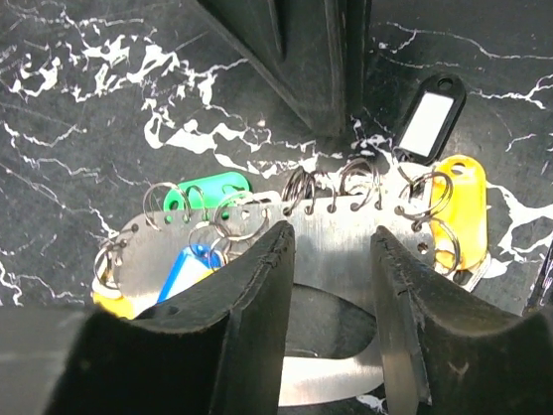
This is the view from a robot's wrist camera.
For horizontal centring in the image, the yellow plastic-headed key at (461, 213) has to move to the left.
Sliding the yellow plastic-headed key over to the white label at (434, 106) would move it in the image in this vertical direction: up.
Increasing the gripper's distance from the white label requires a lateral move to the left.
